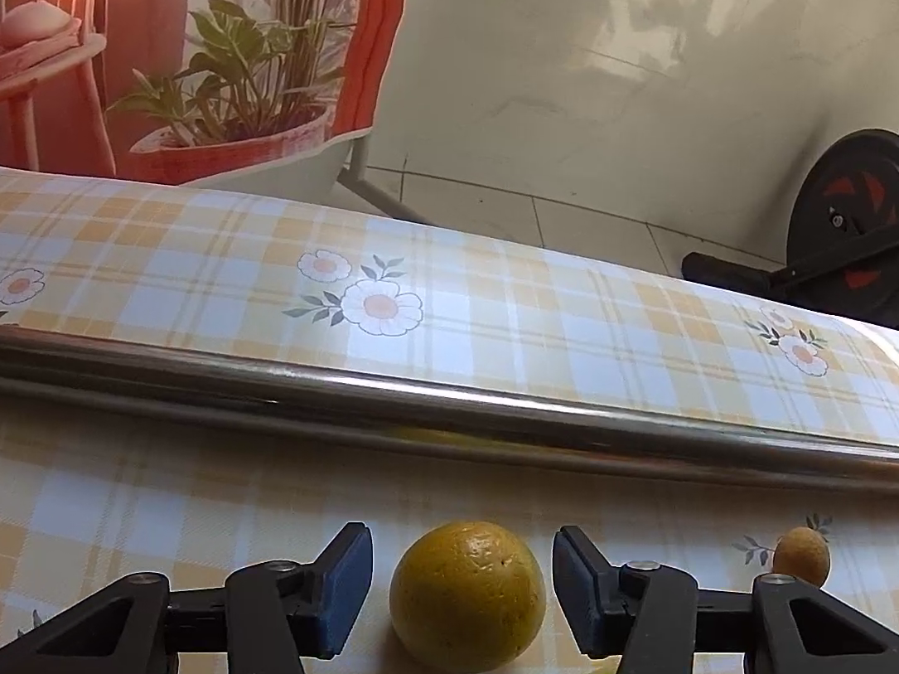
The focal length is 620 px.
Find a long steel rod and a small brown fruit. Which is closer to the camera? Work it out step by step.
Long steel rod: at (113, 375), depth ≈ 19.7 cm
Small brown fruit: at (799, 555), depth ≈ 22.0 cm
Comparison: 19.7 < 22.0
Closer to the camera: long steel rod
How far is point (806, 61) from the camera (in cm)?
107.9
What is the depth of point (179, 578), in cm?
17.8
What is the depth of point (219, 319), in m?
0.256
